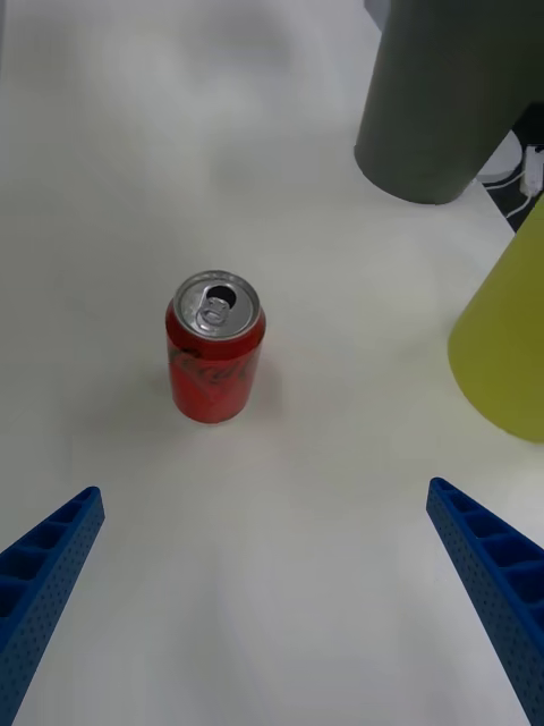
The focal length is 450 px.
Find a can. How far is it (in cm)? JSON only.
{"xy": [214, 334], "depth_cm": 26.9}
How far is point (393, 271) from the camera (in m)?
0.492
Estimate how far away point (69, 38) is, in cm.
62.9
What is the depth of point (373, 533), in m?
0.342
